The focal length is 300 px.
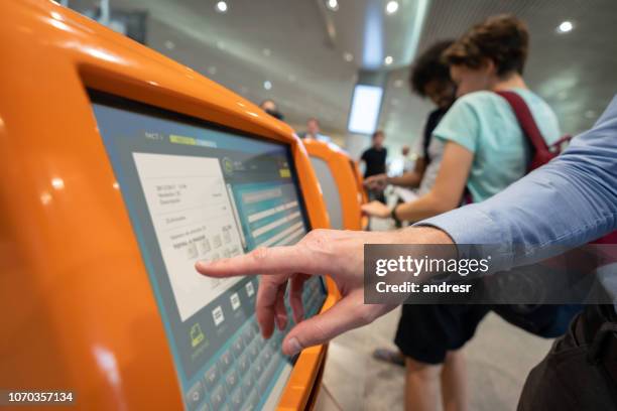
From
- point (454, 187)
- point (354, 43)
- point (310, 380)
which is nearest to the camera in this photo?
point (310, 380)

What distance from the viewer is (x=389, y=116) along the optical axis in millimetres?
10148

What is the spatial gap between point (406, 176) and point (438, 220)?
1017mm

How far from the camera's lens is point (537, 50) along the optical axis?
3705 mm

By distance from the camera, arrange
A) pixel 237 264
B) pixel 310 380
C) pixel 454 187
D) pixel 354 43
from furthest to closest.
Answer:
pixel 354 43
pixel 454 187
pixel 310 380
pixel 237 264

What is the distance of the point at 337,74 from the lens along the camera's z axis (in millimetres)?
6395

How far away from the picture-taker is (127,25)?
1.63 metres

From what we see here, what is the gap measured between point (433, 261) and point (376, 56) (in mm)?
5751

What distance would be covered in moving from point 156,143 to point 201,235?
11 cm

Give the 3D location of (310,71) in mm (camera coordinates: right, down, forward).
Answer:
(31, -2754, 6156)

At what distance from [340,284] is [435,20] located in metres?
4.86

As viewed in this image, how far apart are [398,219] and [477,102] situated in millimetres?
372

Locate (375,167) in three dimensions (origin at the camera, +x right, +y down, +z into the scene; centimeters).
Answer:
(66, -37, 296)

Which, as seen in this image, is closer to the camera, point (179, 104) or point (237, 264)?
point (237, 264)

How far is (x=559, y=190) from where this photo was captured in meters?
0.40

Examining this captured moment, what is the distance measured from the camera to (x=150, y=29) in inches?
78.2

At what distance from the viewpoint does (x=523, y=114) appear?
0.74 m

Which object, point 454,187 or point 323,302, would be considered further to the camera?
point 454,187

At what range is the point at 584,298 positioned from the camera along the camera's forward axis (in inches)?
19.4

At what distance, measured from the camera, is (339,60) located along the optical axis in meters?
5.62

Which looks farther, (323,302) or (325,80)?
(325,80)

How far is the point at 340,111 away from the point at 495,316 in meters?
9.36

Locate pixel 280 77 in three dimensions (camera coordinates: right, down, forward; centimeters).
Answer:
(-57, -264, 618)
